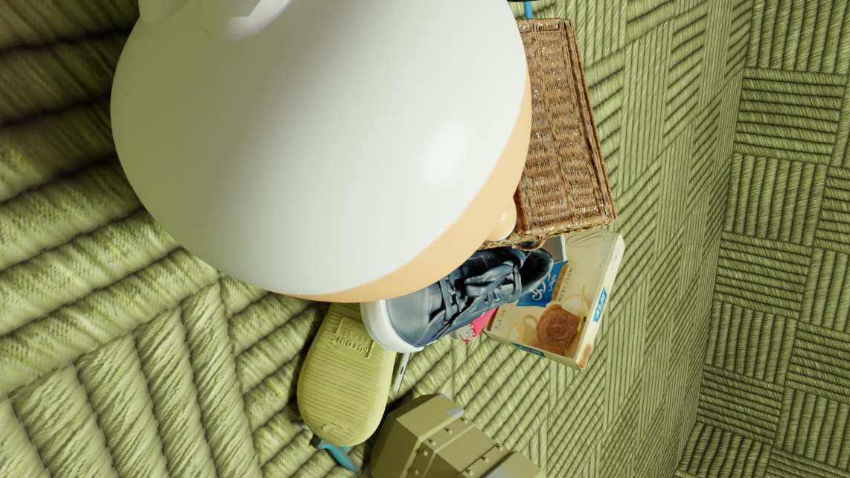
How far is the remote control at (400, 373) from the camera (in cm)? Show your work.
Opposite edges: (407, 352), (393, 393)
Actual size across the view ≈ 4.8 cm
Size in pixels = √((407 − 393)² + (393 − 352)²) = 43 px
Focal length ≈ 680 px
Depth = focal length × actual size ÷ size in pixels = 680 × 4.8 ÷ 43 = 75.9 cm
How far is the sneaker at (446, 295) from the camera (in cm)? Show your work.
Opposite edges: (370, 336), (550, 254)
Actual size across the view ≈ 19.8 cm
Size in pixels = √((550 − 370)² + (336 − 254)²) = 198 px
Depth = focal length × actual size ÷ size in pixels = 680 × 19.8 ÷ 198 = 68.0 cm
